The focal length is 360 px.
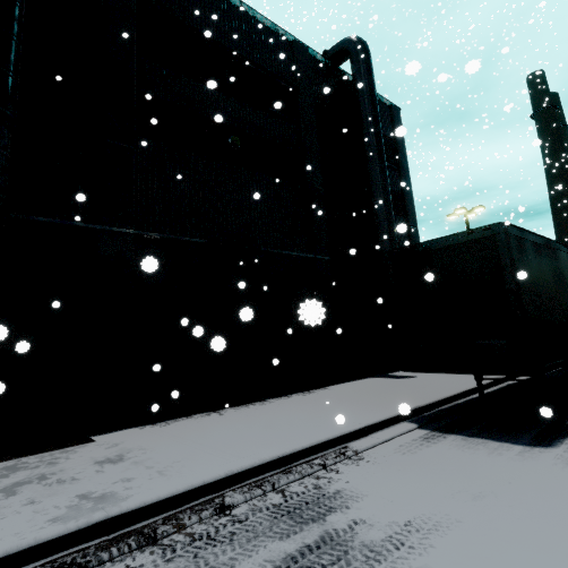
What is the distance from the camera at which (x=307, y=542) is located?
400 cm

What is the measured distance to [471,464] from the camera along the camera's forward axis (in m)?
5.94

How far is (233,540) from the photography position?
4109mm

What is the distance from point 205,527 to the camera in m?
4.39

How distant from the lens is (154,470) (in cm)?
568

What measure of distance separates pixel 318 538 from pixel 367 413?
4966mm

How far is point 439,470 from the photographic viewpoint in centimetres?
578

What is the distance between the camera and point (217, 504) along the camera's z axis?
4823 millimetres

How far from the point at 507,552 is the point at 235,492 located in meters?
3.16

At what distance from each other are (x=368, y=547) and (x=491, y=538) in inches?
49.4

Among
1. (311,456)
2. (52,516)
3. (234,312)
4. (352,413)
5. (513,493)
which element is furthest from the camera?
(234,312)

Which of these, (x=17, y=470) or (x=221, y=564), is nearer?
(x=221, y=564)

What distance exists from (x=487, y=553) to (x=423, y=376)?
11702 millimetres

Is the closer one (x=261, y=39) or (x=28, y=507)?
(x=28, y=507)

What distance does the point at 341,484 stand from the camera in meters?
5.42

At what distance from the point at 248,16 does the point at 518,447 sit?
1658 centimetres

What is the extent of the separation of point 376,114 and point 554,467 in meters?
14.6

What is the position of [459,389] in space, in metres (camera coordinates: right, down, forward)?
(5.12, 3.06, 10.97)

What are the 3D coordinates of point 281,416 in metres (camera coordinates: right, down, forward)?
(-0.09, 3.19, 8.92)

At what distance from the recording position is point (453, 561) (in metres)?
3.57

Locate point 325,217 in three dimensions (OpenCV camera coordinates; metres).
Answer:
(1.69, -2.79, 15.07)

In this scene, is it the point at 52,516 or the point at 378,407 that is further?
the point at 378,407

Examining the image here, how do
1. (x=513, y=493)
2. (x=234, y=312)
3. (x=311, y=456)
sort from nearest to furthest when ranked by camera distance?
(x=513, y=493) → (x=311, y=456) → (x=234, y=312)
